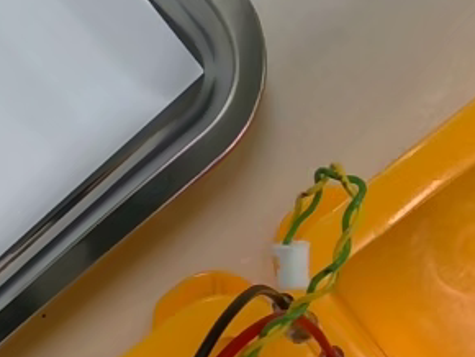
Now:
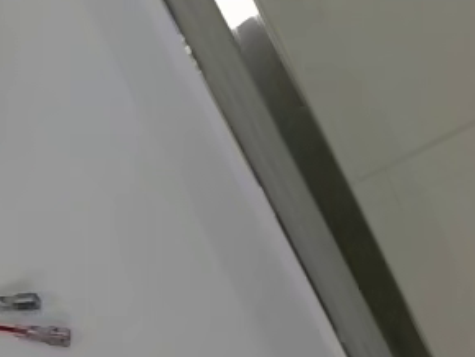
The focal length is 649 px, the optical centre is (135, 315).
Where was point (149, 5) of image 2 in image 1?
out of view
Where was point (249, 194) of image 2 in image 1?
out of view
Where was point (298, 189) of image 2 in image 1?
out of view
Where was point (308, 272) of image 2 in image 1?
out of view
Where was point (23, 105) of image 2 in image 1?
out of view
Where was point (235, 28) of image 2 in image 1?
out of view
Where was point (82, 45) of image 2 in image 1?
out of view
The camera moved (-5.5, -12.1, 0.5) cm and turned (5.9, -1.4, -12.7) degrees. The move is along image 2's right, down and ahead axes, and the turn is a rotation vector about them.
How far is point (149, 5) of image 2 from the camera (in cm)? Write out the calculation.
Match in image 1: out of view, so can't triangulate
Estimated depth ≈ 23.3 cm
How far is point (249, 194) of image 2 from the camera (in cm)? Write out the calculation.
Match in image 1: out of view, so can't triangulate
Estimated depth ≈ 24.0 cm
